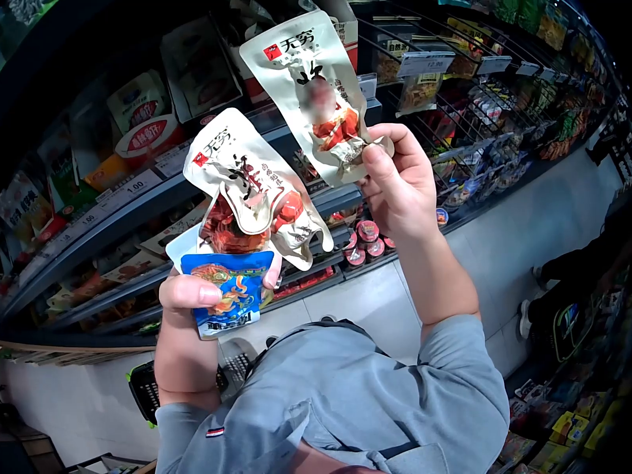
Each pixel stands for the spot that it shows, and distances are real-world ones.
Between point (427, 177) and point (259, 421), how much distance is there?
31.7 cm

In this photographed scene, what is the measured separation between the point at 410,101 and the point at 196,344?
66.8cm

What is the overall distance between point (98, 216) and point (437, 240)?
0.428 m

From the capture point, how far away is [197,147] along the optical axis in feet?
0.617

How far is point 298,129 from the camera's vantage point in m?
0.186

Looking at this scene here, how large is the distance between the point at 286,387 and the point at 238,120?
33.2 cm

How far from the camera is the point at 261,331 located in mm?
1391

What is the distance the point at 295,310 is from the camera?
1.378 m

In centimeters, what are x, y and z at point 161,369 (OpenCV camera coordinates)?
(-20.8, 18.4, 24.8)

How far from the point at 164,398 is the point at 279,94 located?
416mm

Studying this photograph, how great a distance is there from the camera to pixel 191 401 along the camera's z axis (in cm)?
24.7

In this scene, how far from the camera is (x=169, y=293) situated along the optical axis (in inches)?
5.90

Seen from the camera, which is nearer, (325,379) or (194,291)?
(194,291)

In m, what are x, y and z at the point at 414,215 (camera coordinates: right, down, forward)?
(0.090, -0.020, 0.209)

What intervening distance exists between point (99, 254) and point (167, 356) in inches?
12.67

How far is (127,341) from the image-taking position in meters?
0.937

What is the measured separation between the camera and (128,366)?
1.073m

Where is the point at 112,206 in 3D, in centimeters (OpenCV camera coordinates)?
(-26.7, -4.3, 23.6)

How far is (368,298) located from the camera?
1314 millimetres
